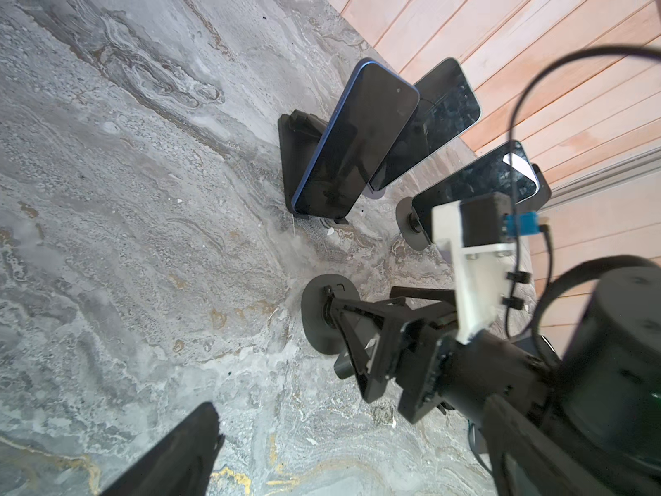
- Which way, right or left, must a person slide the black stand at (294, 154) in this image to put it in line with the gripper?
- right
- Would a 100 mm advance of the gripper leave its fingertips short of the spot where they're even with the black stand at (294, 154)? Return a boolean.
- true
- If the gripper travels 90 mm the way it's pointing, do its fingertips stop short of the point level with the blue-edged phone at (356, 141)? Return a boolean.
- true
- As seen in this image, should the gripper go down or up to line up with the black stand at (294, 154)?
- up
